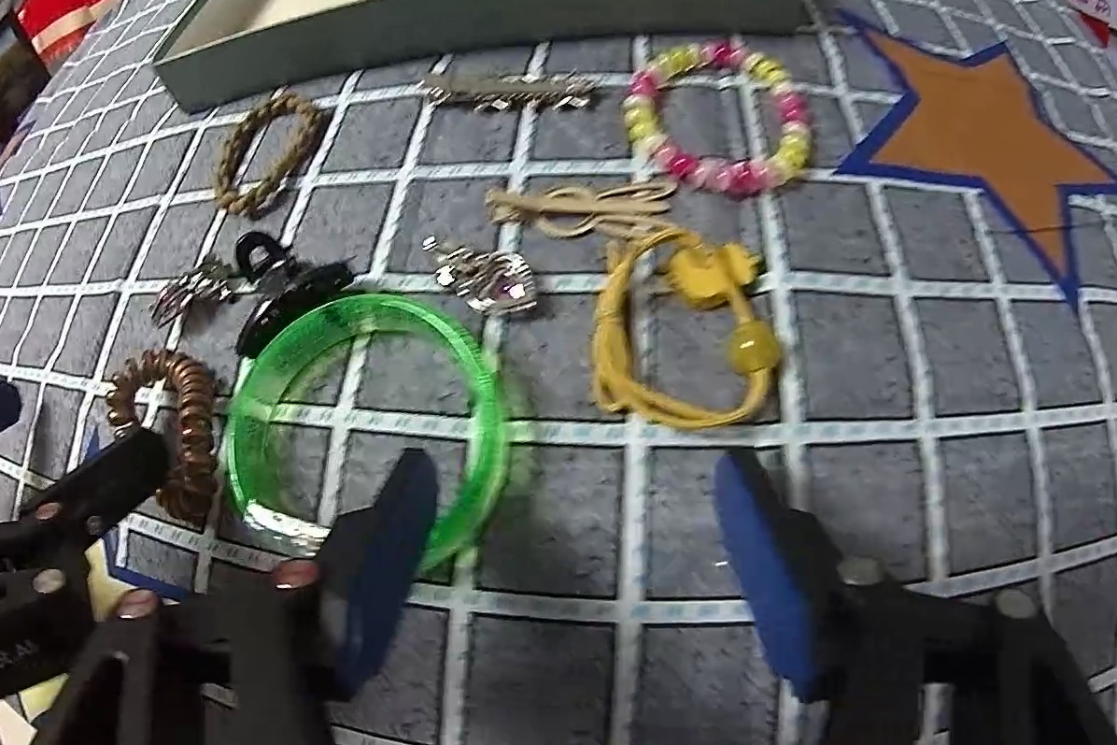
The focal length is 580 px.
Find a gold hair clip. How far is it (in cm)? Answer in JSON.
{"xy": [623, 212], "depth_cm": 16.9}
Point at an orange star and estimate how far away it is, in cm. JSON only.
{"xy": [965, 123], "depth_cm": 17.9}
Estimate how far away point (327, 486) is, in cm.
13.8
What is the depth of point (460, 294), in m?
0.161
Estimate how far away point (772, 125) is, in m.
0.182
